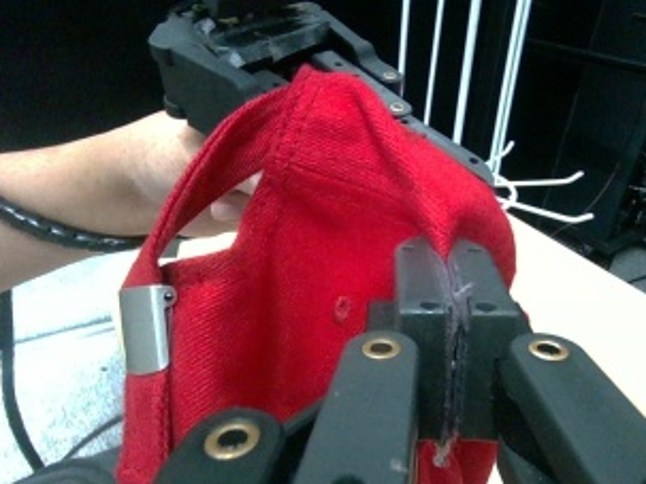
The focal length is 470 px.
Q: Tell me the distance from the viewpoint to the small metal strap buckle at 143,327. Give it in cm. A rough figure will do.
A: Maybe 10 cm.
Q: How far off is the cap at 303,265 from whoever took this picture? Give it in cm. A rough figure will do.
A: It's 12 cm away.
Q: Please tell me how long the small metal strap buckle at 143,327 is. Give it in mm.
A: I'd guess 19 mm.
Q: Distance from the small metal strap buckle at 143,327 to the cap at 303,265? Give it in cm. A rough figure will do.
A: It comes to 4 cm.
